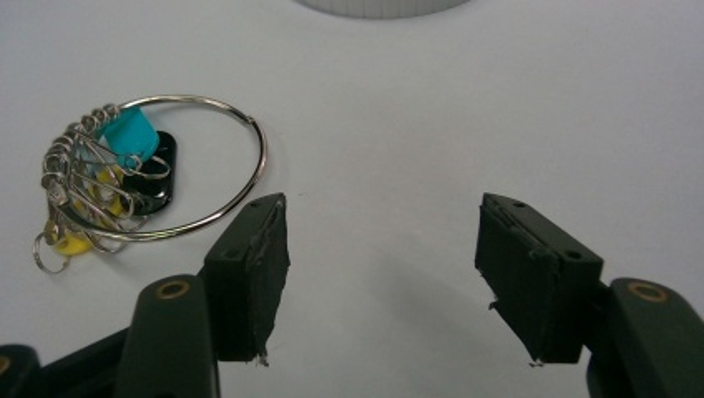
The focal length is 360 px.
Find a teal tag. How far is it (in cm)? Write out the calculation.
Pixel: (130, 135)
Opposite edges: (112, 148), (151, 126)
Size in the image = √((151 − 112)² + (148 − 126)²) = 45 px
Physical size ≈ 1.9 cm
Depth = focal length × physical size / size in the image = 360 × 1.9 / 45 = 15.2 cm
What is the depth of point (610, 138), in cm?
16.6
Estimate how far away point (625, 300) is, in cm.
6.2
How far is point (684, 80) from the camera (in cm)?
18.0
